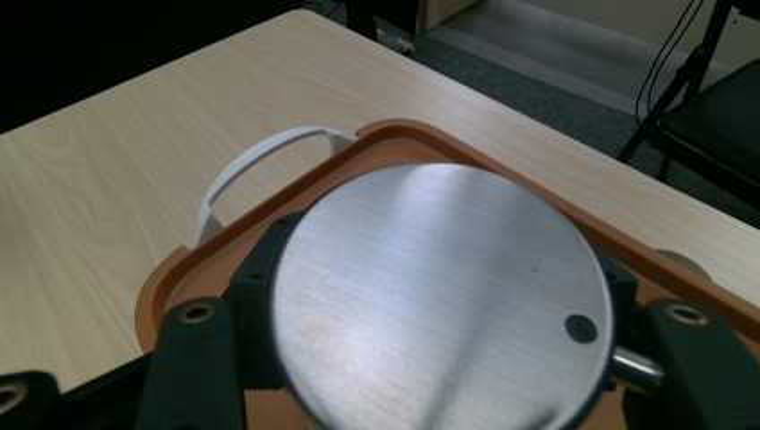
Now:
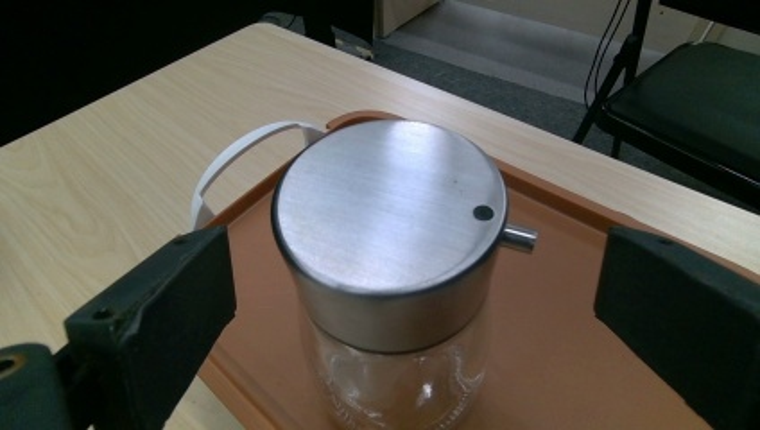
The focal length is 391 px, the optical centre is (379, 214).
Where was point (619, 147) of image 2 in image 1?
[668, 166]
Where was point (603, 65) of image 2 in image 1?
[660, 75]
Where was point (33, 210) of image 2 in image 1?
[54, 190]
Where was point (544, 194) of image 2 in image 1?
[601, 238]
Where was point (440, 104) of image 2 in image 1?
[482, 111]
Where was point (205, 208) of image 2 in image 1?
[213, 219]
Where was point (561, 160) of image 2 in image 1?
[614, 186]
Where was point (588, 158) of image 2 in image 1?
[646, 186]
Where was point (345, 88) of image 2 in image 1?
[381, 86]
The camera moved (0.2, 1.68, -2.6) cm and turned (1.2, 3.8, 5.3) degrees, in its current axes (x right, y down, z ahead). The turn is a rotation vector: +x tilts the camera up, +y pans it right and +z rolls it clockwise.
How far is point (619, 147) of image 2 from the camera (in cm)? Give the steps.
Match in image 1: (668, 166)
Lens distortion: small
With the camera's turn undone = (668, 166) rotated by (-1.2, -3.8, -5.3) degrees = (624, 152)
Parallax in x = 624 - 619 = 5 px, too small to triangulate
Depth by eye ≈ 122.8 cm
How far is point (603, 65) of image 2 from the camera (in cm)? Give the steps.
Match in image 1: (660, 75)
Lens distortion: small
With the camera's turn undone = (660, 75) rotated by (-1.2, -3.8, -5.3) degrees = (608, 67)
Parallax in x = 608 - 603 = 5 px, too small to triangulate
Depth by eye ≈ 135.4 cm
